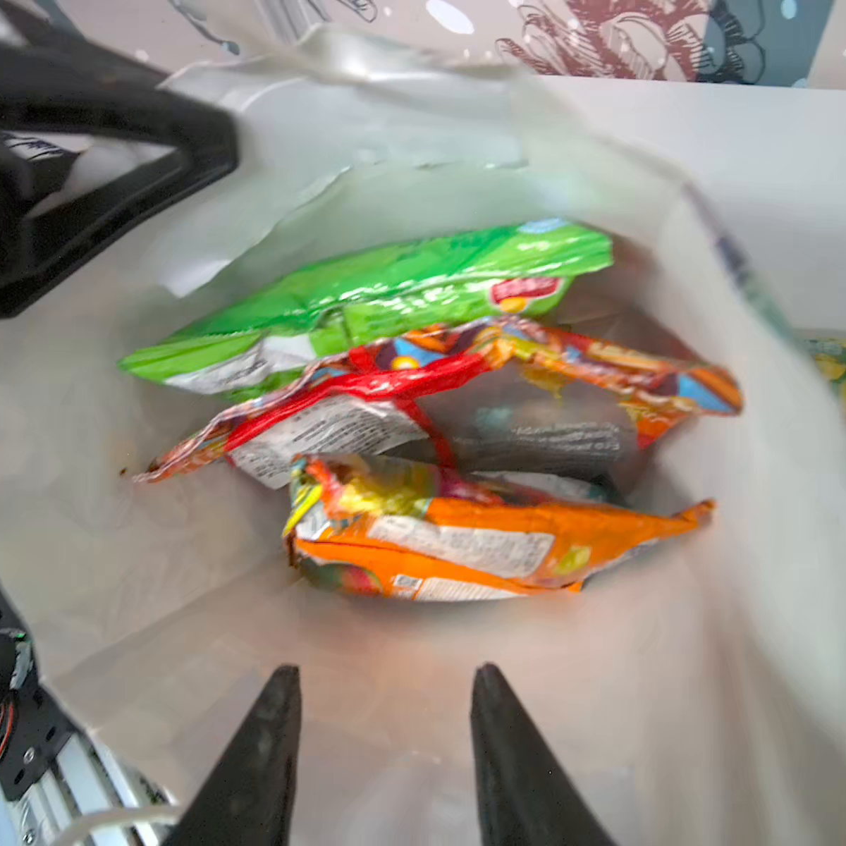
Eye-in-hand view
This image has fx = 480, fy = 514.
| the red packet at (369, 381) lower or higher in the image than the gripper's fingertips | Higher |
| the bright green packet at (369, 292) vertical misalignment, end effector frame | Up by 0.05 m |
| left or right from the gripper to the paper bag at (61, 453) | Left |
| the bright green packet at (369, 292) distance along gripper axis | 0.09 m |
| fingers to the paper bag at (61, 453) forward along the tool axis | 0.08 m |
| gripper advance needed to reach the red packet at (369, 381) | 0.09 m |
